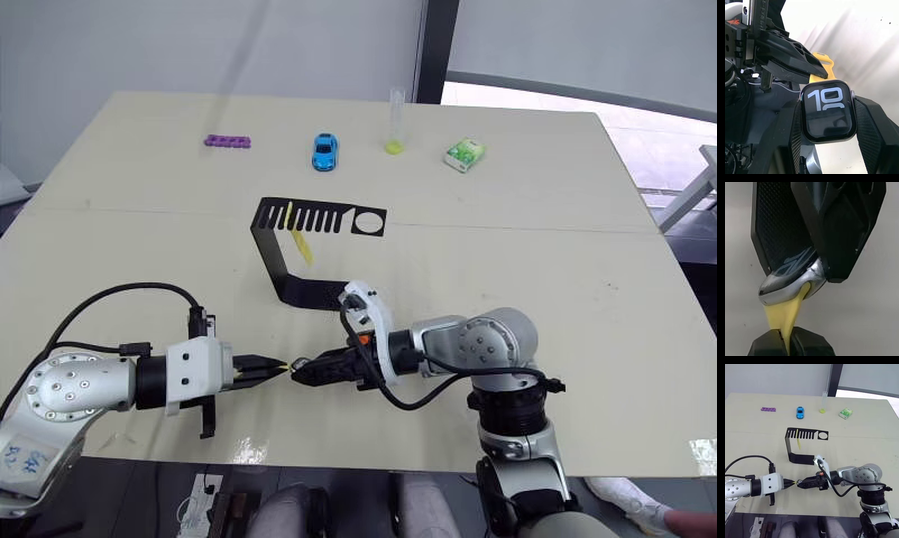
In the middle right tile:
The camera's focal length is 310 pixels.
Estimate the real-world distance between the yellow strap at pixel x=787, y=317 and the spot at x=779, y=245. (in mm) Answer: About 46 mm
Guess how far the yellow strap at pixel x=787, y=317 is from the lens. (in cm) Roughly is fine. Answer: About 9 cm
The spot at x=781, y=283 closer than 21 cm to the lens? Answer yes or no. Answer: Yes
